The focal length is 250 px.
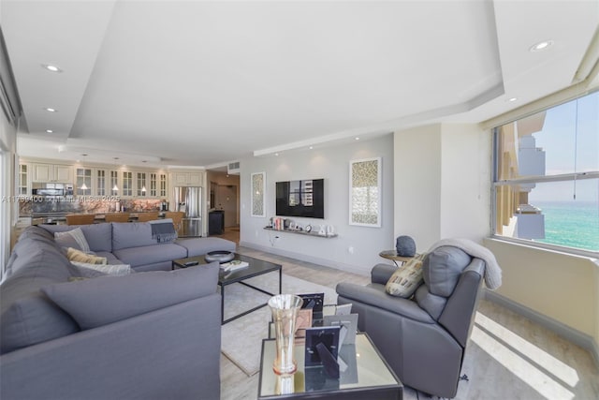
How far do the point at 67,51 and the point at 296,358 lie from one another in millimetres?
2525

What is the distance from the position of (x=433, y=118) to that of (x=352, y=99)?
1.18 metres

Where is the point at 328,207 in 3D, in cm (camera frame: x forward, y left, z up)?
(489, -58, -15)

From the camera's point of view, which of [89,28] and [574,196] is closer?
[89,28]

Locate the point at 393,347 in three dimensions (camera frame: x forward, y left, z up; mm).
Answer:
(1683, -640, -1000)

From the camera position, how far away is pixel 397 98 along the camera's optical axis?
9.25ft

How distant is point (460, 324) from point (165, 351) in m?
1.69

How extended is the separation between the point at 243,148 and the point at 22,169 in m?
5.69

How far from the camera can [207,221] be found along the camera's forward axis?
859cm

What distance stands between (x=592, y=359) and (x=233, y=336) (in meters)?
3.09

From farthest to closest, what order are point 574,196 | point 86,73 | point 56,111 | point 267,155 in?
point 267,155
point 56,111
point 574,196
point 86,73

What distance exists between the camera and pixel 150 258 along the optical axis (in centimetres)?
369

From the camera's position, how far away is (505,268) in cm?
303

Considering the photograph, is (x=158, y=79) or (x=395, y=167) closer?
(x=158, y=79)

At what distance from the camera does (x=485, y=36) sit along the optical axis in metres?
1.71

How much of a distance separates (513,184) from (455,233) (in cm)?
90

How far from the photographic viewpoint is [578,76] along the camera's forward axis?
2.18 meters

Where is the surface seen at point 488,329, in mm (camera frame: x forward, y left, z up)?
(2520, -1922, -1316)

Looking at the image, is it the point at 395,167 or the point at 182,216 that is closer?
the point at 395,167

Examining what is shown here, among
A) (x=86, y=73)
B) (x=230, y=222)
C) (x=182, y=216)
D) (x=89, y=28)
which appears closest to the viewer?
(x=89, y=28)

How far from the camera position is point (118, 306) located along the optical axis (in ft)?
4.01

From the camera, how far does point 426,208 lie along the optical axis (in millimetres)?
3436

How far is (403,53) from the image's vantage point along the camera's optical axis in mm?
1930
